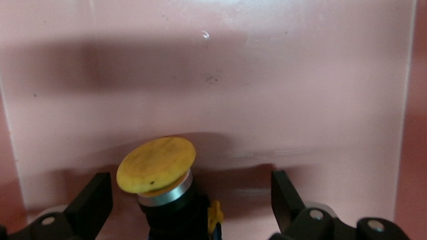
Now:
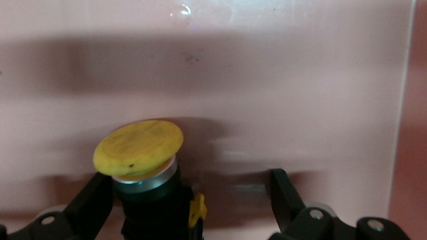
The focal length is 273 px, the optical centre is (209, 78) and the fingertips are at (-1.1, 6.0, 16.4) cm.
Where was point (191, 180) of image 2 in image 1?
[205, 186]
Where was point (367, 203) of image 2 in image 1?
[373, 192]
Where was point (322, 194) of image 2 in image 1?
[325, 186]
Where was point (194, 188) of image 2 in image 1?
[209, 194]
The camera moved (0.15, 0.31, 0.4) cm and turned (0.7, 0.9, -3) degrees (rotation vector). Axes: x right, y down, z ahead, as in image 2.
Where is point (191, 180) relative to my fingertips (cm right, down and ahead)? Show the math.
In image 1: (205, 186)
Lens distortion: small
Corrected for the turn = (205, 186) rotated by (-0.7, -0.9, 3) degrees = (195, 189)
Shift in y = 189 - 180 = 9 px, too small to triangulate
Estimated depth: about 14.3 cm
Right of the camera = (x - centre x) * depth / focal length = (191 - 209) * 14.3 / 273 = -0.9 cm
Down from the camera = (y - centre y) * depth / focal length = (180 - 78) * 14.3 / 273 = 5.3 cm
From the fingertips = (right, down, depth) - fingertips = (-0.9, 5.3, 14.3) - (-1.1, 6.0, 16.4) = (0.2, -0.7, -2.1) cm
If I closed now, would that point be between the fingertips? yes
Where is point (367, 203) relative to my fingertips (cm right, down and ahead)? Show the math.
In image 1: (373, 192)
Lens distortion: small
Corrected for the turn = (373, 192) rotated by (-0.7, -0.9, 3) degrees = (362, 203)
Shift in x = 362 - 367 = -5 px, too small to triangulate
Estimated depth: about 14.4 cm
Right of the camera = (x - centre x) * depth / focal length = (367 - 209) * 14.4 / 273 = 8.3 cm
Down from the camera = (y - centre y) * depth / focal length = (203 - 78) * 14.4 / 273 = 6.6 cm
From the fingertips = (right, down, depth) - fingertips = (8.3, 6.6, 14.4) - (-1.1, 6.0, 16.4) = (9.4, 0.6, -2.0) cm
If I closed now, would that point be between the fingertips? no
